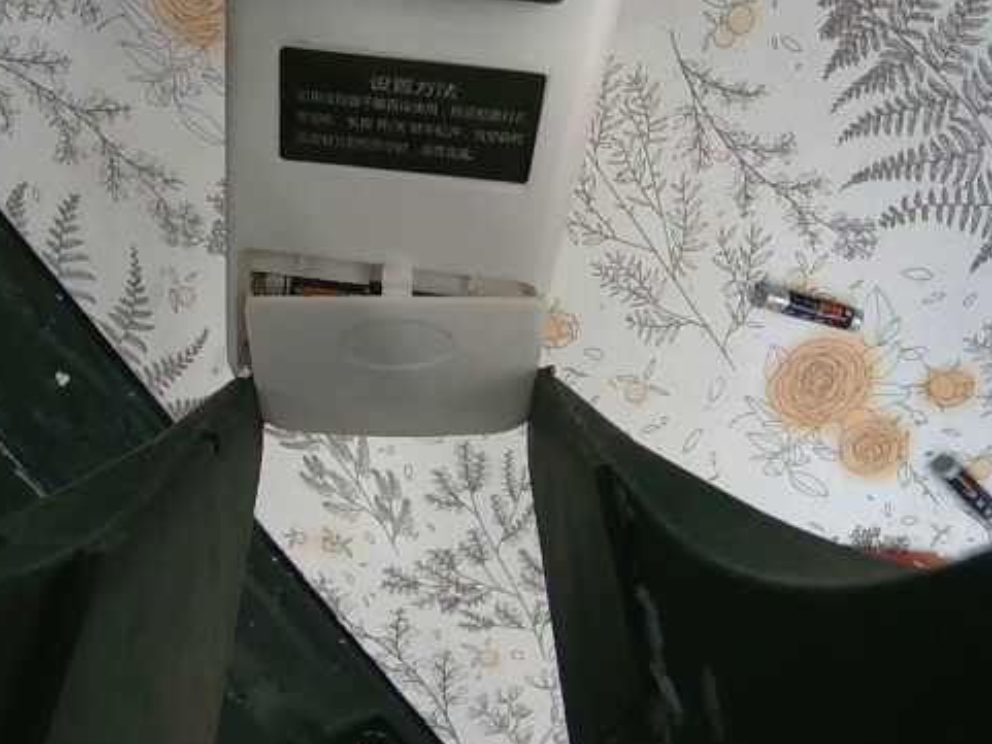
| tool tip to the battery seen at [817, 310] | 23 cm |
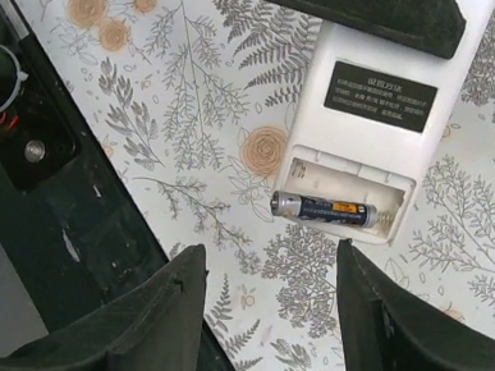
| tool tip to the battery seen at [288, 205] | 4 cm |
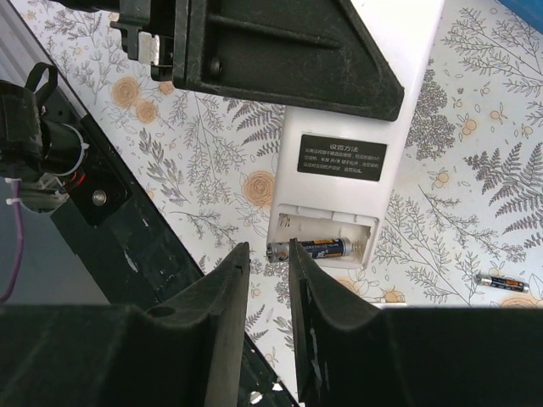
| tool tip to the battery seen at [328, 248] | 3 cm |
